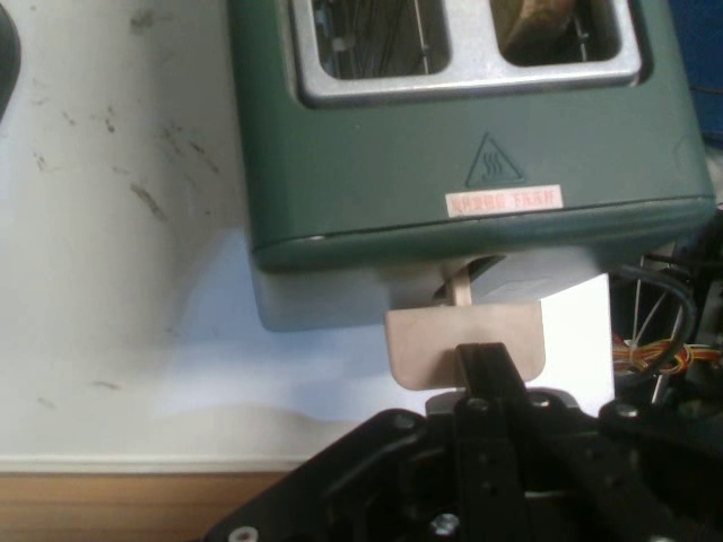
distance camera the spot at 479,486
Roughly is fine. Around 11 cm.
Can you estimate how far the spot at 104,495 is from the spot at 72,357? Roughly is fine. Around 6 cm.
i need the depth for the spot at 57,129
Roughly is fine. Around 33 cm.
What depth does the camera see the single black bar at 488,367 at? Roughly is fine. Around 16 cm.
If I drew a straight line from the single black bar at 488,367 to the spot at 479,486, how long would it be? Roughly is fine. Around 6 cm.
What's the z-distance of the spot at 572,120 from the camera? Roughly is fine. Around 18 cm.
